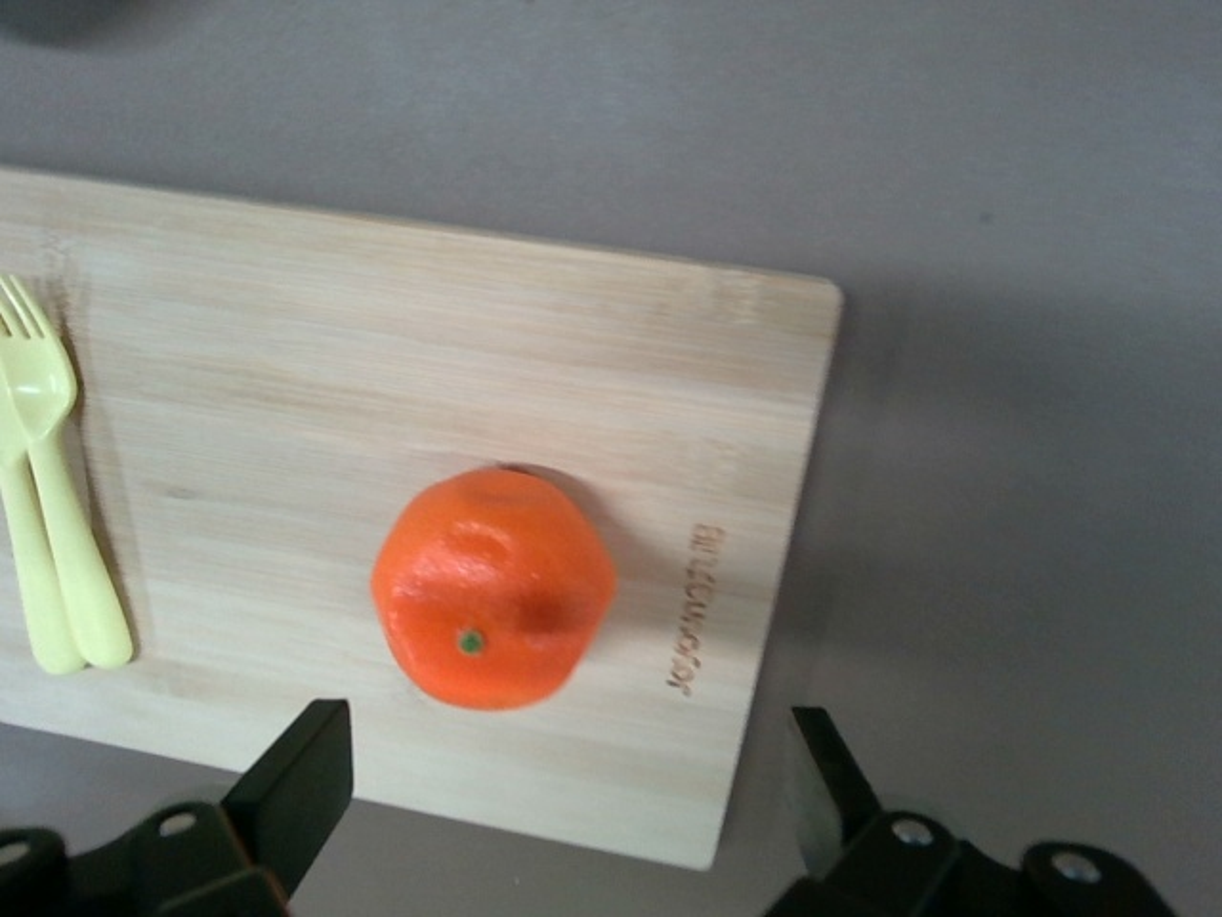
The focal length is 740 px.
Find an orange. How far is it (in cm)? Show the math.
Pixel: (493, 589)
Opposite edges: (435, 698), (545, 478)
Size in pixels = √((545 - 435)² + (698 - 478)²) = 246 px
Physical size ≈ 7.6 cm
Distance = focal length · physical size / size in pixels = 740 · 7.6 / 246 = 22.9 cm
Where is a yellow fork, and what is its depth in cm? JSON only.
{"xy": [50, 497], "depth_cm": 27.5}
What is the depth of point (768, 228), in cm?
23.0
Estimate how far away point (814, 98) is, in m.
0.22
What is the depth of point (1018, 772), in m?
0.28
